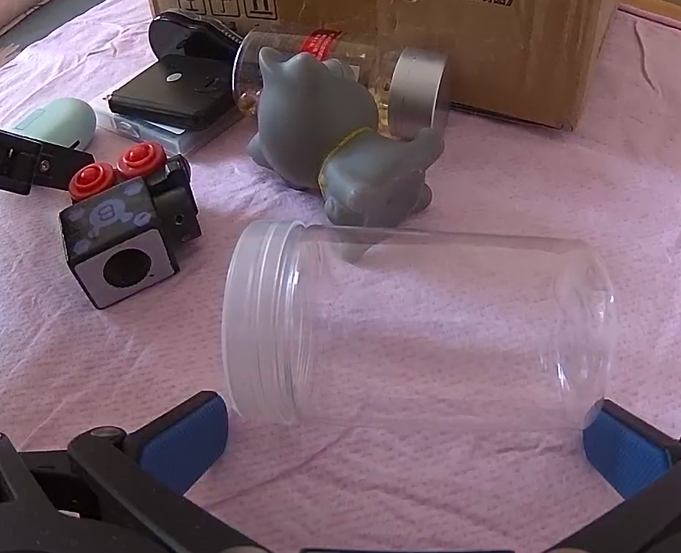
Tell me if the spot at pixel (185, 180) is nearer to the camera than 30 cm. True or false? true
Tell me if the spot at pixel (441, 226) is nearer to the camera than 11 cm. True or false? false
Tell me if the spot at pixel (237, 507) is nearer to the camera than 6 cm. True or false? false
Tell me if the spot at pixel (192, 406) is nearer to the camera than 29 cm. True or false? true
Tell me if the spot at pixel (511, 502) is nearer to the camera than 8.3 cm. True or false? false
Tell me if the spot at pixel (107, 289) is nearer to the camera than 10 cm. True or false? false
